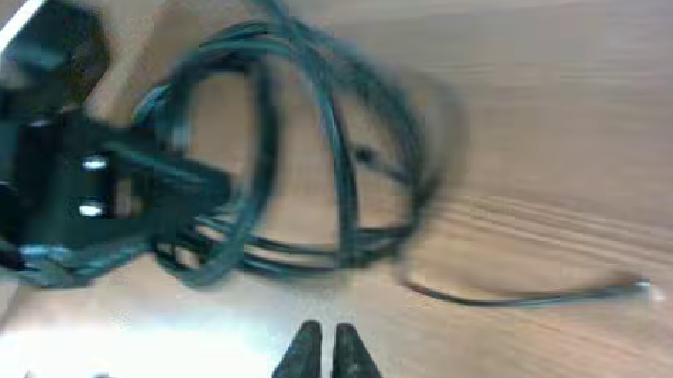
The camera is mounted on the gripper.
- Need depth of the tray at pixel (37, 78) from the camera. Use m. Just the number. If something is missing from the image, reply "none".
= none
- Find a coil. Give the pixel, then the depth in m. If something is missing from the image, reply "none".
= (294, 137), 0.642 m
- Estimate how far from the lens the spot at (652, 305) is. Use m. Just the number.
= 0.356
